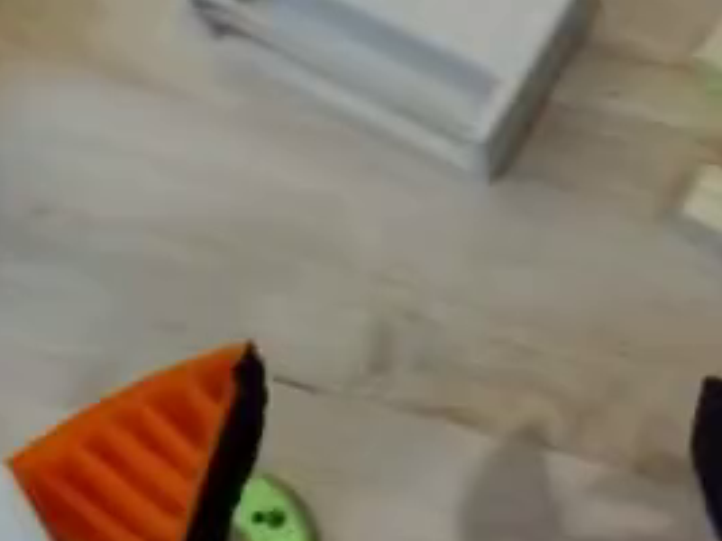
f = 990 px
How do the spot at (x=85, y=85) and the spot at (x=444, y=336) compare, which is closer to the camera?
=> The spot at (x=444, y=336)
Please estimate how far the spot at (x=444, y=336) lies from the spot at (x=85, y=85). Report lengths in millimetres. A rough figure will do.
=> 255 millimetres
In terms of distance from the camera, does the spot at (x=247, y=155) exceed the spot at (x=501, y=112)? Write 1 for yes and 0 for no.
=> 1
